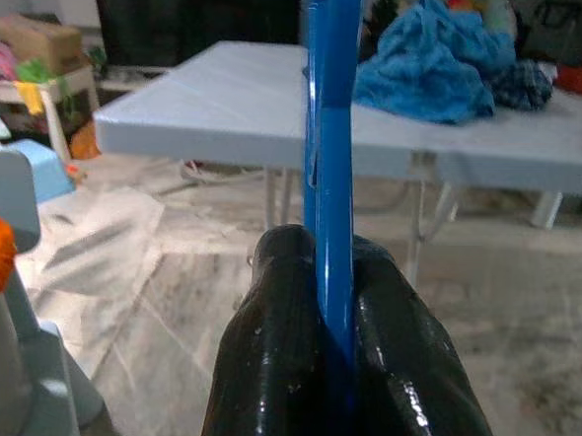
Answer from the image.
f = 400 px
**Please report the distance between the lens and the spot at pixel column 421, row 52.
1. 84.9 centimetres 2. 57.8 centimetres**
2

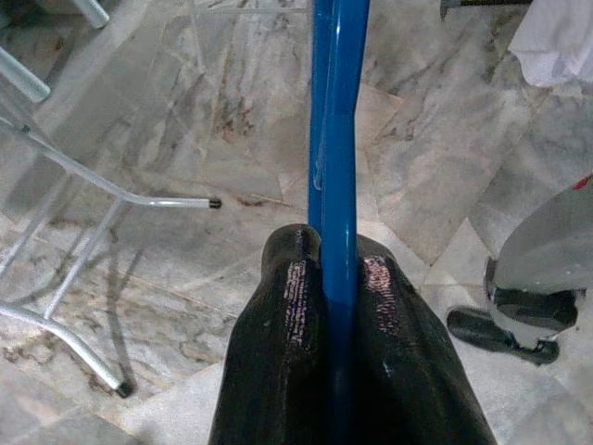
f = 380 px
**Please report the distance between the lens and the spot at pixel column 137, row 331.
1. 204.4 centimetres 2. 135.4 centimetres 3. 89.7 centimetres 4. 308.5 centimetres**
3

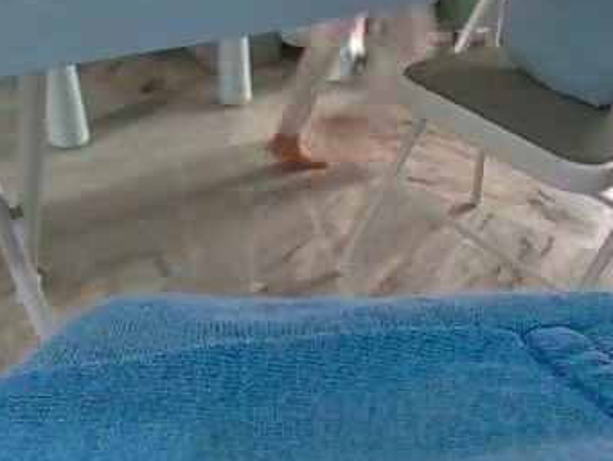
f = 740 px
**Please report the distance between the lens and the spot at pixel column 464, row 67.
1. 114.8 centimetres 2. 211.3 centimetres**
1

